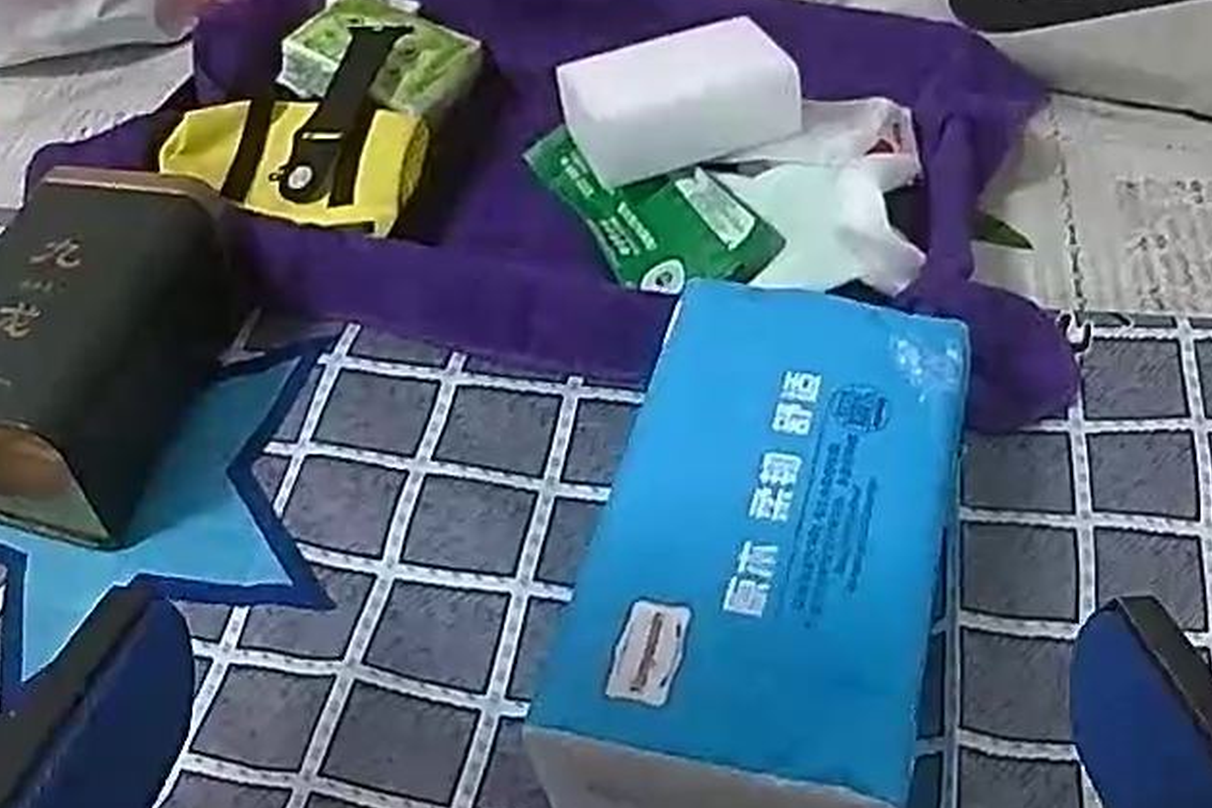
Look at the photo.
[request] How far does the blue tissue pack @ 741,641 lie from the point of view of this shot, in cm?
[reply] 26.3 centimetres.
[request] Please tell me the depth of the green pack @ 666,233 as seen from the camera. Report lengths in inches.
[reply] 16.9 inches.
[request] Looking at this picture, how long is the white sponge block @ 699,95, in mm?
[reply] 85 millimetres.
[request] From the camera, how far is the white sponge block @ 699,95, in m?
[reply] 0.423 metres.
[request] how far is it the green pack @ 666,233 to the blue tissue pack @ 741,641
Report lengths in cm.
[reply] 19.4 centimetres.
